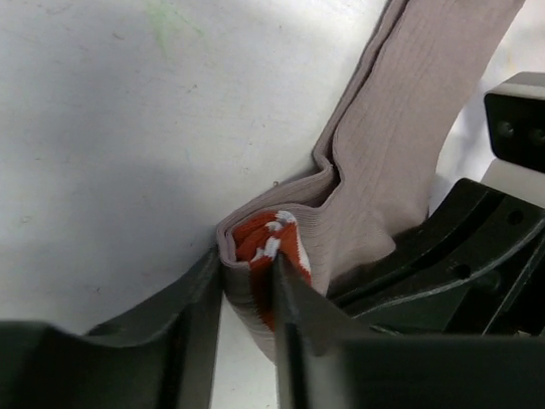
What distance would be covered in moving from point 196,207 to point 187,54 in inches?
2.04

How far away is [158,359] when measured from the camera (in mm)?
63

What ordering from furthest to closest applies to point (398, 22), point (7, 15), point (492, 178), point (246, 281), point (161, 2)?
point (492, 178) > point (398, 22) > point (246, 281) > point (161, 2) > point (7, 15)

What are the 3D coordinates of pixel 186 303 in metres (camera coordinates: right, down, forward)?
(-0.020, 0.023, 0.090)

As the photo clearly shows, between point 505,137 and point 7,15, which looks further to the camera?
point 505,137

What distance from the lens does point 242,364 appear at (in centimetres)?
18.9

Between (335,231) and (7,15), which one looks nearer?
(7,15)

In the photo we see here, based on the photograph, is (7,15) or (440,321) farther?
(440,321)

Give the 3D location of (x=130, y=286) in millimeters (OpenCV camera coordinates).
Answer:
(-50, 29, 136)

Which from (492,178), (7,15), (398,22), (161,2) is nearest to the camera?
(7,15)

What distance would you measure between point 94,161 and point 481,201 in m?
0.172

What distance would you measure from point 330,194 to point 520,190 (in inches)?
4.31

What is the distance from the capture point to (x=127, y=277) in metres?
0.134

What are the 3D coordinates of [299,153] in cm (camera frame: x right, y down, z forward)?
(1.1, -2.1, 16.4)

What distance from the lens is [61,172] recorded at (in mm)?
110

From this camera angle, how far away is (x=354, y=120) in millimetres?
175

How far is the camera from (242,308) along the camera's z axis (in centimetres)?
15.0

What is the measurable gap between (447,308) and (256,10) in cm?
14.9

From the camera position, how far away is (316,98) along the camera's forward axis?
0.159 meters

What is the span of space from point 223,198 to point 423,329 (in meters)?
0.114

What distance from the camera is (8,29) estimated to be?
0.092 metres

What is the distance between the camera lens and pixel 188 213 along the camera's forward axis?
0.141 m

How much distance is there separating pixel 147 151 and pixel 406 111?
132 millimetres
